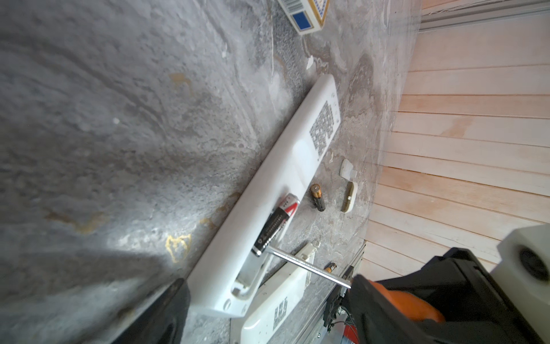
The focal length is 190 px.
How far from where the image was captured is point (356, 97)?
26.9cm

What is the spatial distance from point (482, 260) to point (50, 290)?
0.903 metres

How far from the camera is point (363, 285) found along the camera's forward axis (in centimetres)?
8.3

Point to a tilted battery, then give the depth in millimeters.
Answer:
(275, 225), 123 millimeters

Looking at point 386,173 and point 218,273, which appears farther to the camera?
point 386,173

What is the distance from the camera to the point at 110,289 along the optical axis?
7.9cm

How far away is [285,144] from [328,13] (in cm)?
12.1

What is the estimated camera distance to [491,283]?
164mm

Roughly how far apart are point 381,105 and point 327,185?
0.272 metres

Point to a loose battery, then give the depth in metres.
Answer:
(318, 201), 0.224 metres

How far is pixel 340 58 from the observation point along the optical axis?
20.1 cm

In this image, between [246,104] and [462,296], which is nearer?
[246,104]

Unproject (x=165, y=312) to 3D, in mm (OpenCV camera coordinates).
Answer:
(-40, 48, 74)

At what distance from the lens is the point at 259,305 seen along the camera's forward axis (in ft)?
0.509

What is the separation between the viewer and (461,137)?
0.597 m

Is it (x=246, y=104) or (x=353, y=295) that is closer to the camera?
(x=353, y=295)

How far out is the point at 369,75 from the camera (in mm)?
293

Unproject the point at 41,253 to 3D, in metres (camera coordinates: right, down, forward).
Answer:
(-0.073, 0.023, 0.061)

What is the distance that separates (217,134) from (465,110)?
81.5 cm
